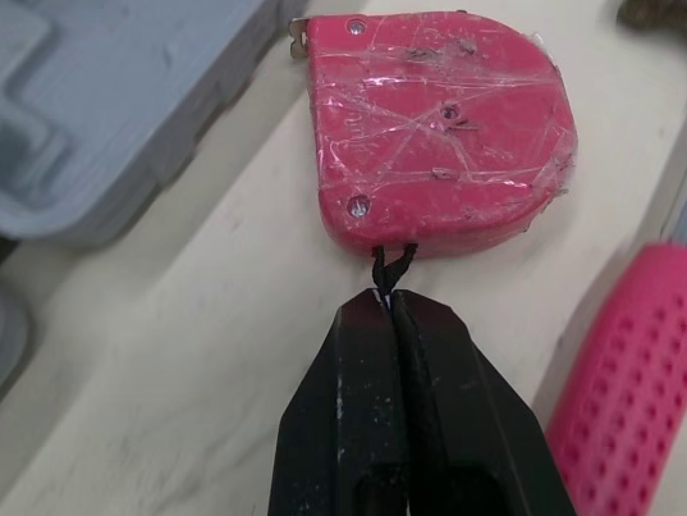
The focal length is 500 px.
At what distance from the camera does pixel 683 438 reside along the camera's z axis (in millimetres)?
98

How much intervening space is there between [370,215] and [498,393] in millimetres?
43

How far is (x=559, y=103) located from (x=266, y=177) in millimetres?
67

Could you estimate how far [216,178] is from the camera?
116 mm

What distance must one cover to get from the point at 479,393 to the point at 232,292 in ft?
0.201

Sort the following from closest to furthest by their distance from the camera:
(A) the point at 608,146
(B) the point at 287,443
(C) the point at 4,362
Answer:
1. (B) the point at 287,443
2. (C) the point at 4,362
3. (A) the point at 608,146

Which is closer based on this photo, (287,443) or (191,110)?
(287,443)

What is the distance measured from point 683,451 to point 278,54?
0.125 meters

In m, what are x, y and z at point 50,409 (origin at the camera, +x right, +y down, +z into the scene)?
(-0.060, 0.031, 0.102)

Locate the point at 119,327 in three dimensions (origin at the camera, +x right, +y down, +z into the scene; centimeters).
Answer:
(-4.8, 1.5, 10.6)

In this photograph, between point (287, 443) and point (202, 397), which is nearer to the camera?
point (287, 443)

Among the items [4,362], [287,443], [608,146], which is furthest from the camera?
[608,146]

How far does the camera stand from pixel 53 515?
96 mm

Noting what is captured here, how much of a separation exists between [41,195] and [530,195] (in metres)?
0.101

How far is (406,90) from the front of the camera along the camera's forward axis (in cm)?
10.7

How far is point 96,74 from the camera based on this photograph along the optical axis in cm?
11.7

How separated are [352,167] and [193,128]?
0.039 metres

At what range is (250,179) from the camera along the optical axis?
11.6 cm

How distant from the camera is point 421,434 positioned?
6.3 centimetres

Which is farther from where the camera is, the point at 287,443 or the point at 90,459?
the point at 90,459

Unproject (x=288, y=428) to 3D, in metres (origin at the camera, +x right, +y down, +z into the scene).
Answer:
(-0.007, 0.022, 0.063)

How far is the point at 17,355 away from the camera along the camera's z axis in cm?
10.0

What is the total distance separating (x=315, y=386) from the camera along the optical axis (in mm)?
70
